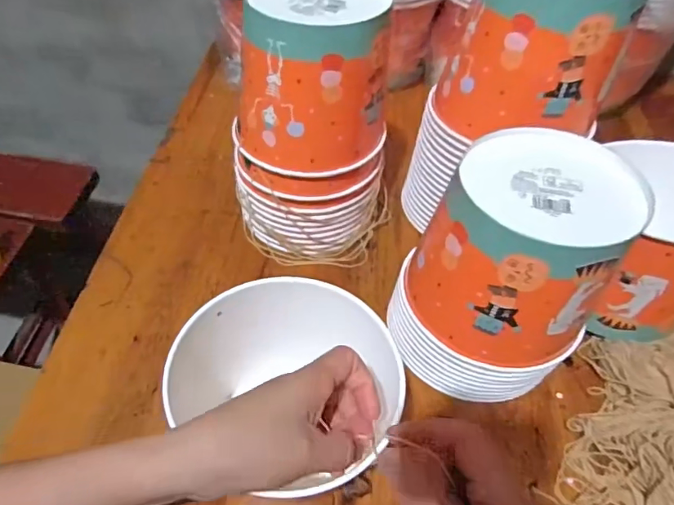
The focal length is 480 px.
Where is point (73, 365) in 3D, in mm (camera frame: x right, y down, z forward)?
(-273, 117, 453)

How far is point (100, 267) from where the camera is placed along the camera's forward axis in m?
0.534

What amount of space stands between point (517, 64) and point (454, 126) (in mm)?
74

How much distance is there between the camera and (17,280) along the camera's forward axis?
85.5cm

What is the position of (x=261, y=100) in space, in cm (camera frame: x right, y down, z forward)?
(-7.3, -14.0, 46.0)

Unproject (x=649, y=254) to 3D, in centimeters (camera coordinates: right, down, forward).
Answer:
(25.6, 0.5, 44.2)

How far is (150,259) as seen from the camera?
56.1cm

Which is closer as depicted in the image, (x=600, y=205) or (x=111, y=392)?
(x=600, y=205)

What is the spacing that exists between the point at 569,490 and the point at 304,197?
14.25 inches

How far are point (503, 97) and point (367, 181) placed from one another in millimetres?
152

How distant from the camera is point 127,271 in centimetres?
54.1

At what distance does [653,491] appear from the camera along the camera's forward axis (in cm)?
41.4

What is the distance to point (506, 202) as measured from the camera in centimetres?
37.1

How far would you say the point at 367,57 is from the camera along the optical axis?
0.454 m

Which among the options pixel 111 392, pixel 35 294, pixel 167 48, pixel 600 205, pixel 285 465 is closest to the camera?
pixel 285 465

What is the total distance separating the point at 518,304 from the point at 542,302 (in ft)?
0.053

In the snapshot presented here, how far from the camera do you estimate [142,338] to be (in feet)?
1.587

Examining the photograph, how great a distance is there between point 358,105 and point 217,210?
0.250m

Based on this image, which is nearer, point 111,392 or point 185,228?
point 111,392

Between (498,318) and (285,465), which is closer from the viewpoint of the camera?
(285,465)

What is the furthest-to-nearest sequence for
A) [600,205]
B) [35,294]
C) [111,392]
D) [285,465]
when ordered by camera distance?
[35,294] > [111,392] > [600,205] > [285,465]

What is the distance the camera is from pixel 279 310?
38.1cm

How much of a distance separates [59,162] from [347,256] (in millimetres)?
690
